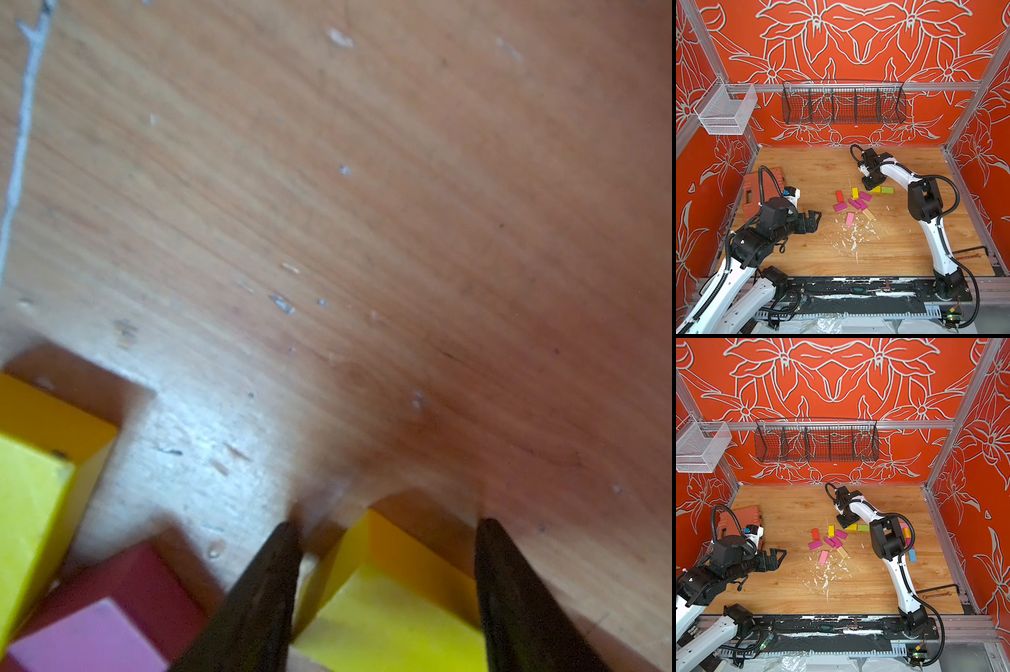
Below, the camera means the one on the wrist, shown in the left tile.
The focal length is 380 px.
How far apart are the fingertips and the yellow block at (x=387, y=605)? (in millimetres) 13 mm.
